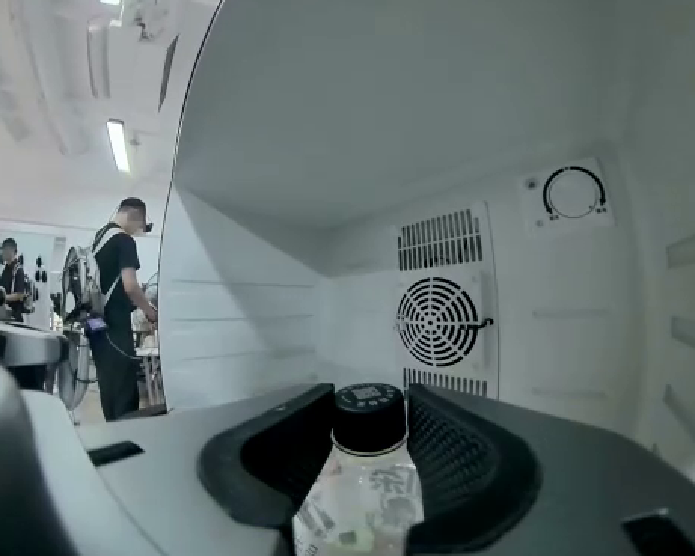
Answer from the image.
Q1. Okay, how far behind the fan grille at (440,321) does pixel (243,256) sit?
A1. about 2.8 inches

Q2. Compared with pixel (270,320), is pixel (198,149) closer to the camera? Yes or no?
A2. yes

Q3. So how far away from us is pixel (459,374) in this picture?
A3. about 7.2 inches

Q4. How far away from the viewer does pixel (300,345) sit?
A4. about 11.8 inches

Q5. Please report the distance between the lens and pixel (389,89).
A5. about 4.0 inches

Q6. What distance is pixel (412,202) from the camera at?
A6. about 8.9 inches

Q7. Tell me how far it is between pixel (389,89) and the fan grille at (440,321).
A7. about 7.1 inches

